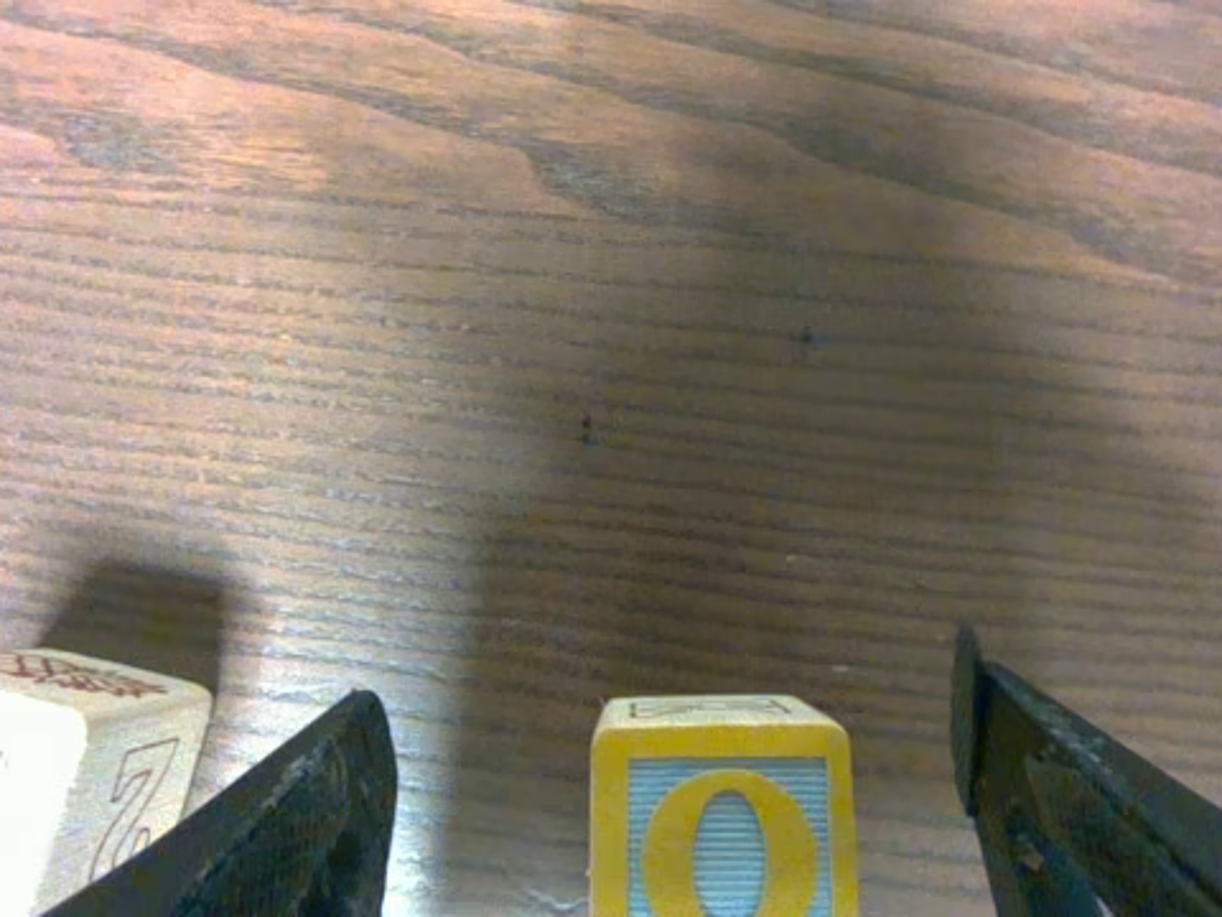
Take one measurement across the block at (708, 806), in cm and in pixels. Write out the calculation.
Actual size ≈ 2.9 cm
Edges: (591, 806), (851, 806)
Apparent size = 851 - 591 = 260 px
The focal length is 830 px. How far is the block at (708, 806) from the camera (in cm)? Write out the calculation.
Distance = focal length · actual size / apparent size = 830 · 2.9 / 260 = 9.3 cm
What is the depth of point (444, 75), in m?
0.142
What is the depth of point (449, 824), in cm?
11.9
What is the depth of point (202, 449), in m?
0.129
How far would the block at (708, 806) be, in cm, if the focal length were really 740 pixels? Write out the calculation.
Distance = focal length · actual size / apparent size = 740 · 2.9 / 260 = 8.3 cm
